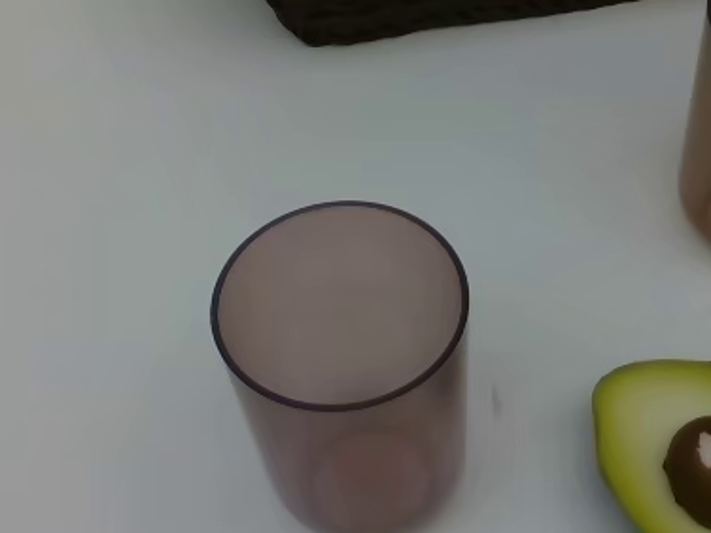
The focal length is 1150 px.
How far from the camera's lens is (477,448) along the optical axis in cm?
39.9

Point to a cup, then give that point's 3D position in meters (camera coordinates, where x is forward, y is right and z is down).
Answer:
[343, 365], at (0.394, -0.004, 0.034)

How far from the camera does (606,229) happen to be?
1.481 feet

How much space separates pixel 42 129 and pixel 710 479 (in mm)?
320

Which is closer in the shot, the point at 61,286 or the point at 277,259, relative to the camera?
the point at 277,259

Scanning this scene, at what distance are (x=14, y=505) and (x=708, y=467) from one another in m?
0.232

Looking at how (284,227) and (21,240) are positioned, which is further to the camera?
(21,240)

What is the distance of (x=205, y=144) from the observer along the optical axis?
496 millimetres

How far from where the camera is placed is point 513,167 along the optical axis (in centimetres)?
47.5

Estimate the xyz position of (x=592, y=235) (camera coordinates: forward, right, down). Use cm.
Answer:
(45.1, 9.3, -1.2)

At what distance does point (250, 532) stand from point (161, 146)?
185 mm

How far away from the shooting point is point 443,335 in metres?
0.345

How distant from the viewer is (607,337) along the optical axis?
421 mm

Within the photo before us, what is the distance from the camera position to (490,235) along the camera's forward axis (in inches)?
17.91

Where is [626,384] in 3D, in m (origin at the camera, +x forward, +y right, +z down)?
(0.373, 0.089, 0.039)

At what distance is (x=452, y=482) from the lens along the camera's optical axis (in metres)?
0.384

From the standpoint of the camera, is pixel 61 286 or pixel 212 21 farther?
pixel 212 21

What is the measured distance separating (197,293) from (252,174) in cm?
6.3
